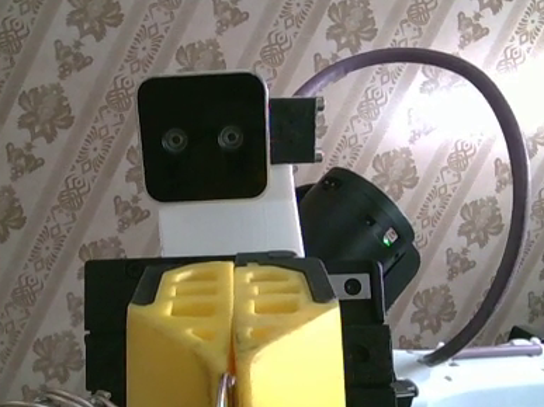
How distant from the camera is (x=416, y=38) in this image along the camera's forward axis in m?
0.720

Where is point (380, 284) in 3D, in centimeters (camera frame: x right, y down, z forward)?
(3.7, 2.8, 19.1)

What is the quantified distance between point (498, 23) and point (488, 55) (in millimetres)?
42

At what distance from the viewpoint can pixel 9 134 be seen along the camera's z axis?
63.4cm

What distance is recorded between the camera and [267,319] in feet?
0.381

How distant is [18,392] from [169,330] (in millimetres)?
661

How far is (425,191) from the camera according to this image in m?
0.740

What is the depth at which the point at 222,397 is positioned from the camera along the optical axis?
0.315 feet

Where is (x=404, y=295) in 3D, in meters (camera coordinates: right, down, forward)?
(0.178, 0.125, 0.749)

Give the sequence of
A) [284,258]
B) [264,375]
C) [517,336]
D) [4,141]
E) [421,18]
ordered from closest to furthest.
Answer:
1. [264,375]
2. [284,258]
3. [517,336]
4. [4,141]
5. [421,18]

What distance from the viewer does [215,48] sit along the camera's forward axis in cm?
67.3

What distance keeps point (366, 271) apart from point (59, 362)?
1.938ft

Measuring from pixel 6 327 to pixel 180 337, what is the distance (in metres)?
0.640

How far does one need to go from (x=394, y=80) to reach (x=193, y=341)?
0.663m

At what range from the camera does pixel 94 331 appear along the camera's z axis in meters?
0.170

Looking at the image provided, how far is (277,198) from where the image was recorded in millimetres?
190

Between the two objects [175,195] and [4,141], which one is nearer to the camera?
[175,195]

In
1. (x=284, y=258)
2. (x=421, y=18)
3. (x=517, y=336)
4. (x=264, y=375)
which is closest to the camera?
(x=264, y=375)

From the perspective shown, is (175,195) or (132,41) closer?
(175,195)

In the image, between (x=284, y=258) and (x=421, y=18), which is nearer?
(x=284, y=258)

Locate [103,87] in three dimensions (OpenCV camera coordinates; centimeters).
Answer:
(-20.2, -13.8, 65.1)

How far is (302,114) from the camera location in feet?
0.608

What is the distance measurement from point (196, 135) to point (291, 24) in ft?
1.808
